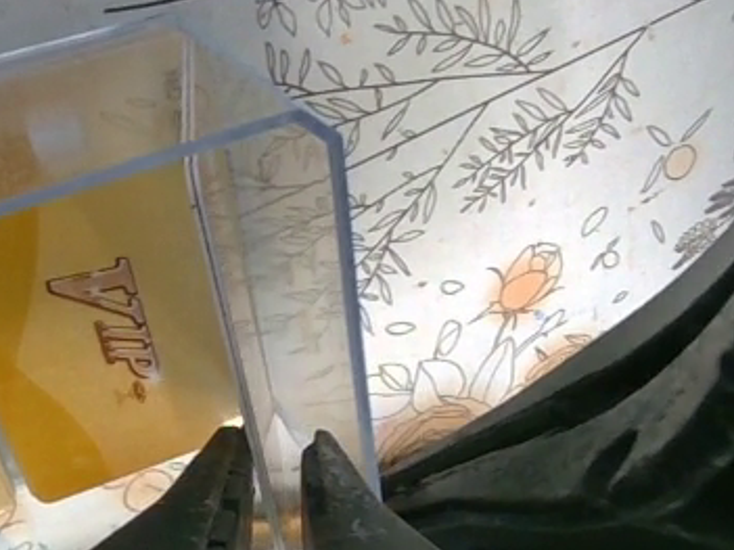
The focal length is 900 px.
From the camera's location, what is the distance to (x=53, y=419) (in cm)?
17.2

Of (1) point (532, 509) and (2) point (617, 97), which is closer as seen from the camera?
(1) point (532, 509)

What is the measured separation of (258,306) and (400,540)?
3.41 inches

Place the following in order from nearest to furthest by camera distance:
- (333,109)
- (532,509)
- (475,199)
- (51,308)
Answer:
(532,509), (51,308), (333,109), (475,199)

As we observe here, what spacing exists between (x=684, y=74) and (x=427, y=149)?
6.6 centimetres

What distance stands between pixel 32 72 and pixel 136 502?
105mm

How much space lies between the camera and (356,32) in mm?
176

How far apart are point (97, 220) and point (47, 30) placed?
0.109 ft

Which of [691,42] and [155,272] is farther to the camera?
[691,42]

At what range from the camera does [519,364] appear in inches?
9.39

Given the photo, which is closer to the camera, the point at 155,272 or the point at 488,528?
the point at 488,528

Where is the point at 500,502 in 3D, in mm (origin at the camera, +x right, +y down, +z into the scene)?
(16, 27, 107)

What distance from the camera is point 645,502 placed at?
80mm

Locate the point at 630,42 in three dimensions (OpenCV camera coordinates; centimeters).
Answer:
(5.7, -5.0, 20.5)

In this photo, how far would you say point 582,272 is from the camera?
23.3 centimetres

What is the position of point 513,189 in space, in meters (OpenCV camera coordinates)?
(0.033, -0.019, 0.211)

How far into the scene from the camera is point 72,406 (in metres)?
0.172

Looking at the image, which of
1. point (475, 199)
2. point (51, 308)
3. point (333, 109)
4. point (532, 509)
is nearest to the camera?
point (532, 509)

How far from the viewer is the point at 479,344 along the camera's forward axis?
0.229m

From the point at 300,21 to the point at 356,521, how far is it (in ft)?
0.340

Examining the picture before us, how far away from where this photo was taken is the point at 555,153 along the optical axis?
0.210m

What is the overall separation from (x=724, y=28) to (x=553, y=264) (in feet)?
0.213

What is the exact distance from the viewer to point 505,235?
0.216m
